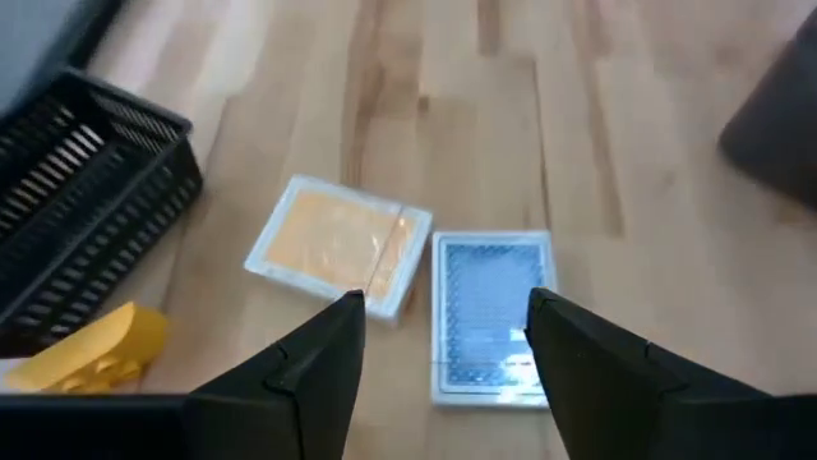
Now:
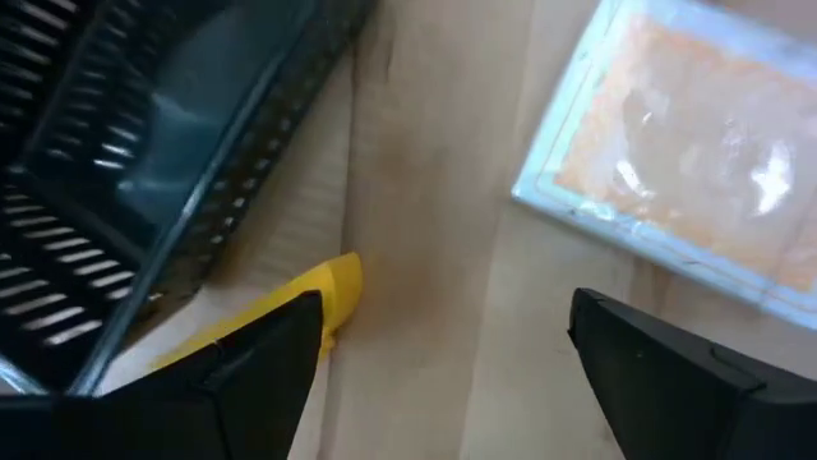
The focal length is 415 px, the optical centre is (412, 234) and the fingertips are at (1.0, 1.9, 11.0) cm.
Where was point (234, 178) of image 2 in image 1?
[86, 274]
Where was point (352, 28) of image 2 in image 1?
[186, 200]
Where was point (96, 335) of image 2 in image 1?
out of view
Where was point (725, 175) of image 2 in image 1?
[339, 245]
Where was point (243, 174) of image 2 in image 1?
[94, 275]
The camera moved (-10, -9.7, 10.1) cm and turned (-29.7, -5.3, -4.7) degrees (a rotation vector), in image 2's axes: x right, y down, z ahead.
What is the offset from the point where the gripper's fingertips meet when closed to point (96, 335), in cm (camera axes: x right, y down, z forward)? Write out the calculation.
Same point in image 1: out of view, so can't triangulate
Depth ≈ 10.9 cm
Right of the camera = (x - centre x) * depth / focal length = (96 - 412) * 10.9 / 415 = -8.3 cm
Down from the camera = (y - centre y) * depth / focal length = (335 - 234) * 10.9 / 415 = 2.7 cm
Offset = (right, down, depth) - fingertips = (-8.3, 2.7, 10.9) - (1.0, 1.9, 11.0) = (-9.3, 0.8, -0.1) cm
Is that point where the fingertips would close? no
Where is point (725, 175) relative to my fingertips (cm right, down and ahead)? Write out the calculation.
Same point in image 1: (339, 245)
Lens distortion: small
Corrected for the turn = (339, 245) rotated by (29.7, 5.3, 4.7) degrees = (381, 8)
Shift in x = 381 - 725 = -344 px
Pixels from centre = 381 - 412 = -31 px
Depth = (focal length * move right - pixels from centre * move ahead) / shift = (415 * (-10) - (-31) * 10.1) / (-344) = (-4150 - (-313.1)) / (-344) = -3836.9 / (-344) = 11.2 cm
Right of the camera ≈ 8.6 cm
Down from the camera ≈ -1.6 cm
Offset = (right, down, depth) - fingertips = (8.6, -1.6, 11.2) - (1.0, 1.9, 11.0) = (7.6, -3.5, 0.2) cm
Is that point where the fingertips would close? no
